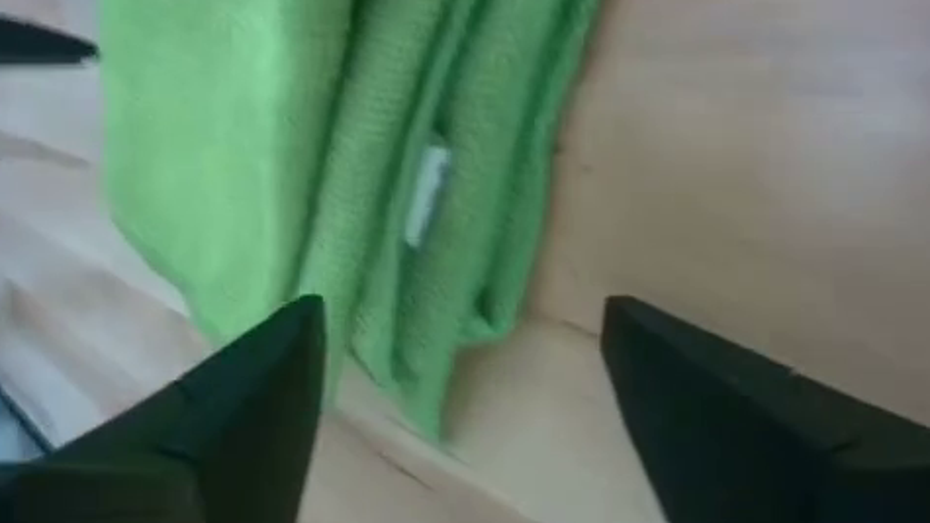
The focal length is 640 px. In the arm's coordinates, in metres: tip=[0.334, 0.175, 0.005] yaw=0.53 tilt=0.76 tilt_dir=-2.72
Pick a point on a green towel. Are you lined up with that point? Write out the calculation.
Green towel: at (349, 2)
Going straight down, the gripper lands at: (554, 285)
Gap right in the image: about -0.036 m
Gap up in the image: about 0.053 m
Image right, in the arm's axes = (cos(yaw), sin(yaw)) = (cos(0.53), sin(0.53)) = (0.863, 0.506)
Image up, in the arm's axes = (-sin(yaw), cos(yaw)) = (-0.506, 0.863)
Move = gap right * image right + gap up * image up = -0.036 * (0.863, 0.506) + 0.053 * (-0.506, 0.863) = (-0.058, 0.028) m
Target = tip + move = (0.334, 0.175) + (-0.058, 0.028) = (0.276, 0.203) m
Length of the move = sqrt((-0.058)^2 + 0.028^2) = 0.064 m
Lined up (within 0.02 m)? 0.064 >= 0.02, so no
